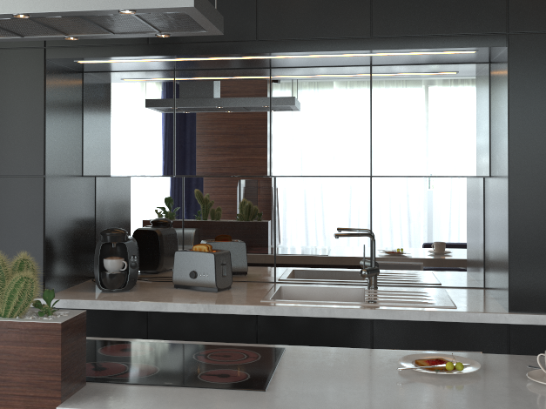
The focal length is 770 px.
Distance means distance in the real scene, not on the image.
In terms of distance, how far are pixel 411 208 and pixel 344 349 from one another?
1546 millimetres

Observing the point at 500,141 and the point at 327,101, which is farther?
the point at 327,101

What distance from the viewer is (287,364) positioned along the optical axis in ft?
7.79

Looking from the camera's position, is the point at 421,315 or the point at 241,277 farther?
the point at 241,277

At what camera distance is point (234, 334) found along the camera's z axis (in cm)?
343

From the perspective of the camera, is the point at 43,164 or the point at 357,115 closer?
the point at 43,164

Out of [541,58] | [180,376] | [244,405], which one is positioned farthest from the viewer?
[541,58]

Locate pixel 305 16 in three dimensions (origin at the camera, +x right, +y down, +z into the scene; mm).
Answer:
(141, -824, 3333)

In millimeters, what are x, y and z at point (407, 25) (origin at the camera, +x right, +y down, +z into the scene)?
(571, -764, 3282)

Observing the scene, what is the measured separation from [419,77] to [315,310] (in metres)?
1.26

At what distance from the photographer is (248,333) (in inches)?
135

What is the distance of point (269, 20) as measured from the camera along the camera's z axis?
3.35 meters

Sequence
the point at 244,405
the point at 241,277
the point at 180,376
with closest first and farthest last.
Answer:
the point at 244,405, the point at 180,376, the point at 241,277

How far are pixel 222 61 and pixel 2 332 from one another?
6.53 ft

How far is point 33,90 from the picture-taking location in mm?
3500

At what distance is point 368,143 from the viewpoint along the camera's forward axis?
3.80 meters

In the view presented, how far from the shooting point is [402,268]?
157 inches

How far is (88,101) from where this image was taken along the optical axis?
13.0 ft

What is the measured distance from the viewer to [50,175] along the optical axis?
3569 millimetres

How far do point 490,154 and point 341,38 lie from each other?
37.8 inches

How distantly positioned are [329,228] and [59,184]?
139 cm

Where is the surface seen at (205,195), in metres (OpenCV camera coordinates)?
(-0.36, -0.05, 4.10)

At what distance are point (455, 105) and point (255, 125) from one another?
3.19 feet
